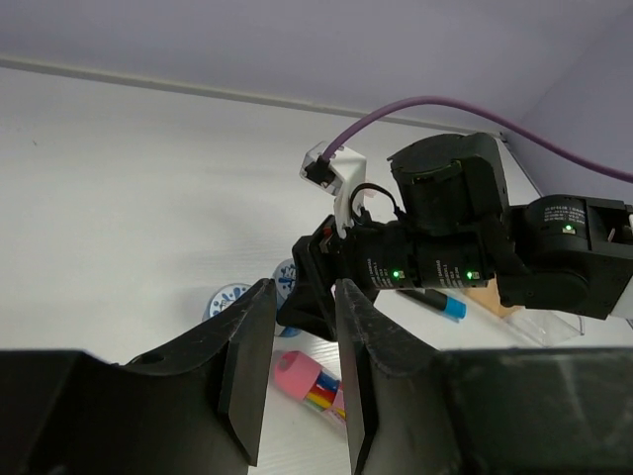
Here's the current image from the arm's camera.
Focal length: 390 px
Input: nearer the camera? the point at 204,427 or the point at 298,152
1: the point at 298,152
2: the point at 204,427
Output: 2
Input: Ranking the point at 496,71 and the point at 140,35 by distance from the camera, which comes out farther?
1: the point at 496,71
2: the point at 140,35
Output: 1
Input: Depth-wise, which is further back, the point at 371,177 or the point at 101,98?
1: the point at 371,177
2: the point at 101,98
Output: 1
Input: What's the distance to the point at 507,315 from the camera position?
1: 21.6 centimeters
2: 57.6 centimeters
3: 35.3 centimeters
4: 94.1 centimeters
Output: 2
Input: How far is the point at 496,71 to the point at 140,35?
1: 67.4 centimeters
2: 39.0 centimeters
Output: 1
